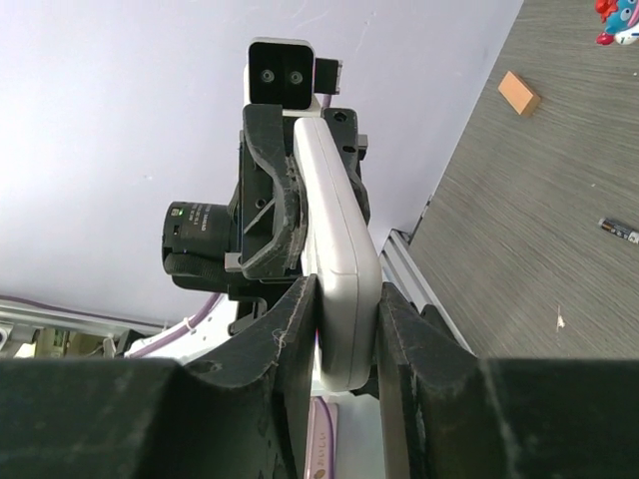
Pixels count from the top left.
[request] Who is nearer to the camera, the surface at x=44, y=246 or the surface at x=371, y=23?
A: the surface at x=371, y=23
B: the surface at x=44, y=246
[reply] A
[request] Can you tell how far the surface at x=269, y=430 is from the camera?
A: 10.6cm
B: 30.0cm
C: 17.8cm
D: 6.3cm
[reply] D
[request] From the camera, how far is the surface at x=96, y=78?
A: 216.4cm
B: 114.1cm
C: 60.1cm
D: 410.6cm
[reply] C
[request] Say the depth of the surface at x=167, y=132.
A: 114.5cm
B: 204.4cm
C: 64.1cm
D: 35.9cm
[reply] C
